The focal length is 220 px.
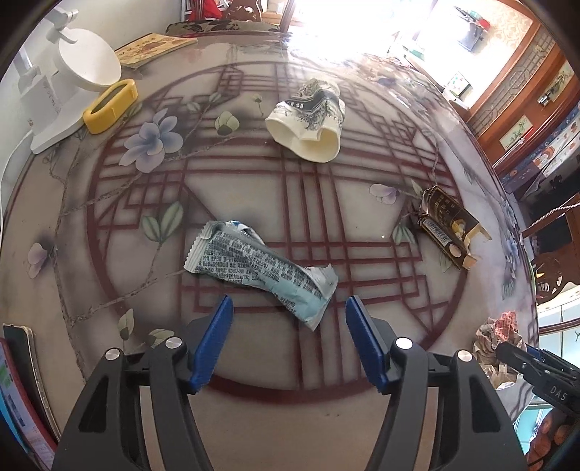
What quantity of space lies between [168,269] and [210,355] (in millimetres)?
83

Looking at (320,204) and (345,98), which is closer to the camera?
(320,204)

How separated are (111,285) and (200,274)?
0.073 m

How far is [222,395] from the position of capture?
11.4cm

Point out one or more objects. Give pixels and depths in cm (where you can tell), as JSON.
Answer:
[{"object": "crushed cup", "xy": [308, 119], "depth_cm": 18.4}, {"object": "worktop", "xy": [253, 416], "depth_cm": 11.2}, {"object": "lamp", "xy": [65, 83]}, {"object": "brown carton", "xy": [446, 224], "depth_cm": 18.6}]

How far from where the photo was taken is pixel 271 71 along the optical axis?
10.07 inches

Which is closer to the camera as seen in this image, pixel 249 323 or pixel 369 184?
pixel 249 323

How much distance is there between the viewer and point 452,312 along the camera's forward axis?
166 millimetres

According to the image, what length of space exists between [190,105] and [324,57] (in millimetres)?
300

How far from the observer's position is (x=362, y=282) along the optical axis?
0.525 ft

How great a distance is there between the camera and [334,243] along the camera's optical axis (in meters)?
0.167

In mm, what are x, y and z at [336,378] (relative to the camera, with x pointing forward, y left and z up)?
(131, -32, -92)

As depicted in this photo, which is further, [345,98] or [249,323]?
[345,98]

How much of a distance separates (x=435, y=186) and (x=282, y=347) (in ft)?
0.671

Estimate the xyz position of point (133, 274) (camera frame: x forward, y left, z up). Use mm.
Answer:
(130, 111, -22)

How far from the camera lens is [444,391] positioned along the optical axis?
0.056m

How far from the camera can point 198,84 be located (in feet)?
0.721

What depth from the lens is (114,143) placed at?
0.165 m
